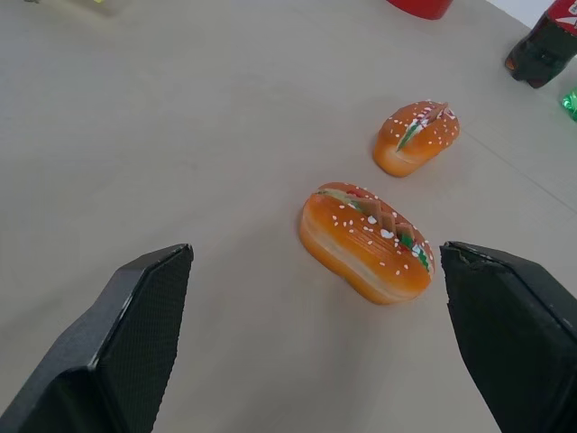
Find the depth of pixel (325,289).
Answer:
The depth is 196 millimetres.
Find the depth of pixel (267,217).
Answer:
The depth is 211 millimetres.
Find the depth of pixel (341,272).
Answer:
The depth is 199 millimetres.
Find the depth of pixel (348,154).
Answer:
The depth is 270 millimetres.
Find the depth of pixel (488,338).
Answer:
The depth is 75 millimetres.
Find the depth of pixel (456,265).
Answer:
The depth is 91 millimetres.
